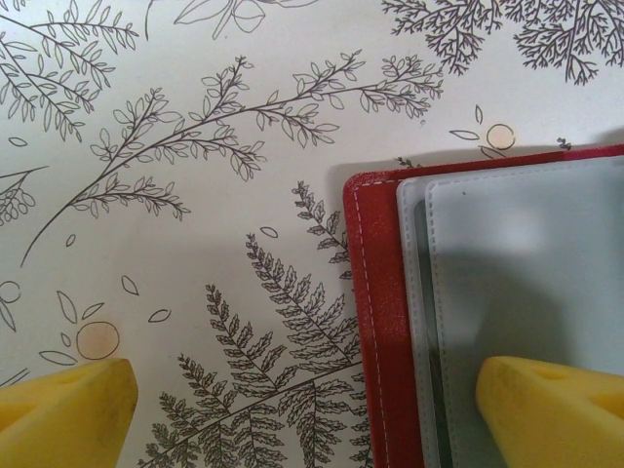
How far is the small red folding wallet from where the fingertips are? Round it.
~4 centimetres
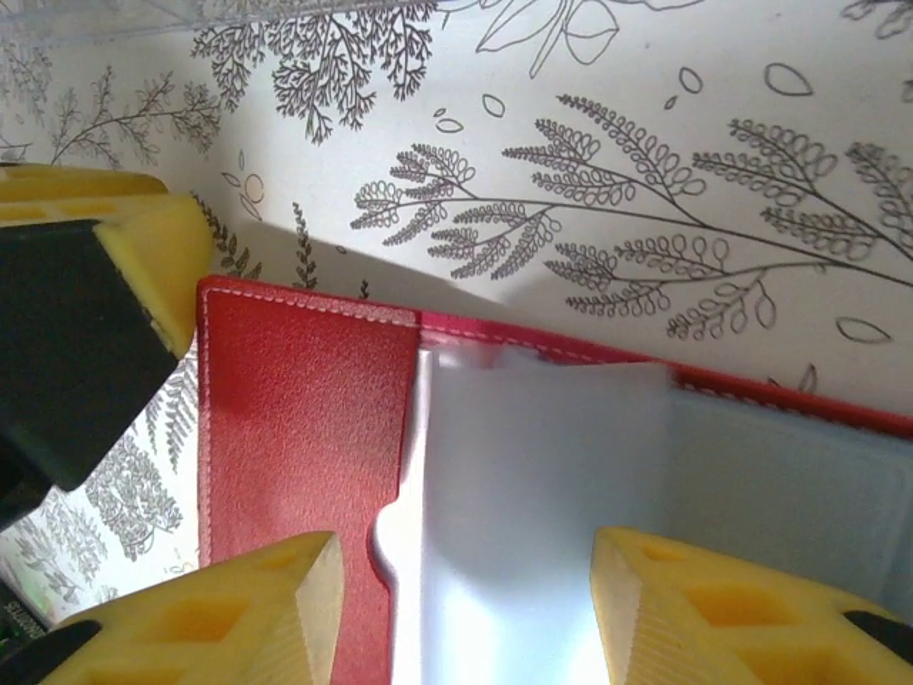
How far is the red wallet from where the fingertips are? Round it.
~6 centimetres
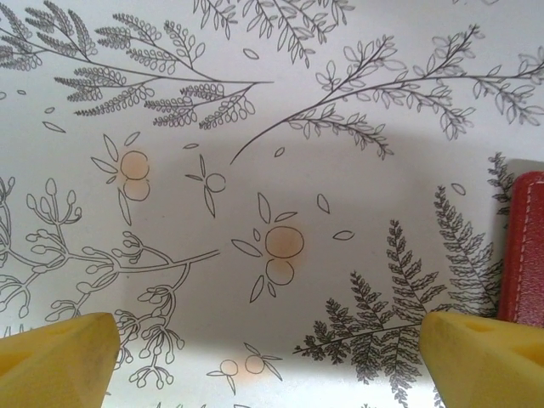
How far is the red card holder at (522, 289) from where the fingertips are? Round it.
~7 centimetres
